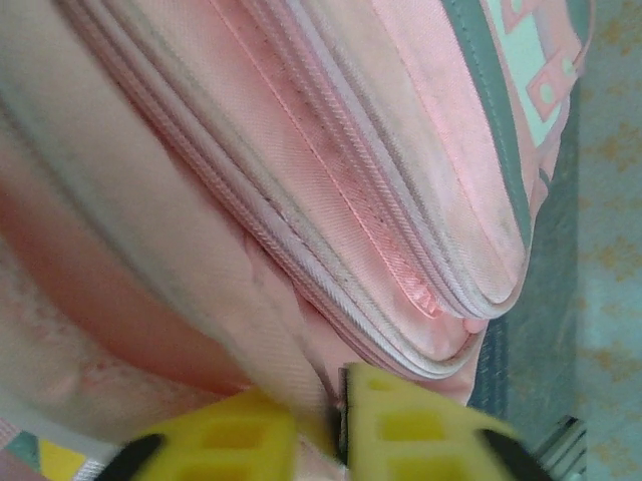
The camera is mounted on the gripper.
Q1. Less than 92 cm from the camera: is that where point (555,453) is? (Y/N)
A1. Y

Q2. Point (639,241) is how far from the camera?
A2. 48.0 cm

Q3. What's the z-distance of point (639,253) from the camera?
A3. 48.1 cm

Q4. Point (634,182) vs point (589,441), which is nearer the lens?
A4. point (634,182)

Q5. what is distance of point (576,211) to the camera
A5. 50.0 cm

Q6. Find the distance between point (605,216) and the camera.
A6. 50.0 cm

